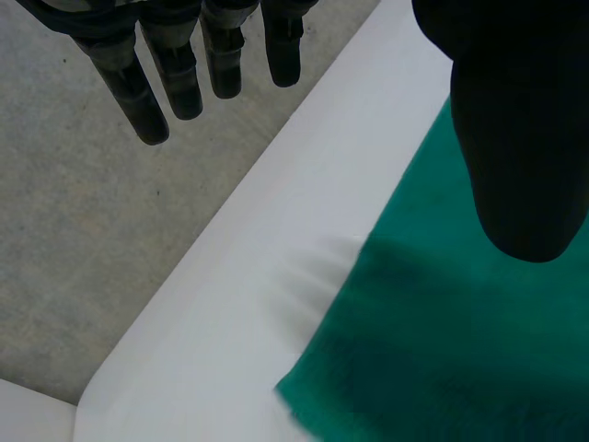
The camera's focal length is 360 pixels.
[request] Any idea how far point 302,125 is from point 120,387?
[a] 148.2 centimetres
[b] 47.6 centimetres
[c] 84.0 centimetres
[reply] [b]
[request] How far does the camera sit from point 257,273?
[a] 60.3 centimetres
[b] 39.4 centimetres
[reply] [b]
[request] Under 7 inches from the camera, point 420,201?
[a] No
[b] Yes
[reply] [a]
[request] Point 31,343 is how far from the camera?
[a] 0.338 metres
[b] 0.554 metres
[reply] [b]
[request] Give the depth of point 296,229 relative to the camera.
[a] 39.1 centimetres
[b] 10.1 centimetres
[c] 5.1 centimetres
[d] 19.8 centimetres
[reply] [a]
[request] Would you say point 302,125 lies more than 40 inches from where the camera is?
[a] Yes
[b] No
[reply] [b]
